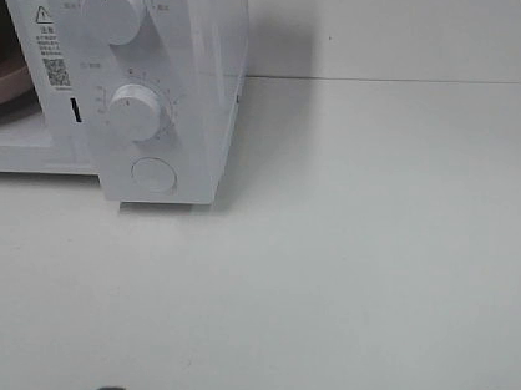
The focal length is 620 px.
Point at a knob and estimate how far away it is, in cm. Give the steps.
Location: (114, 18)
Opposite edges: (84, 20), (142, 20)
Size in pixels = 142 − 84 = 58 px
Real size ≈ 3.7 cm
Distance = focal length × real size / size in pixels = 620 × 3.7 / 58 = 39.6 cm
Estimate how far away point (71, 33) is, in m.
0.419
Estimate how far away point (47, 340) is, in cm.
44.0
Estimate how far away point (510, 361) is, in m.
0.434
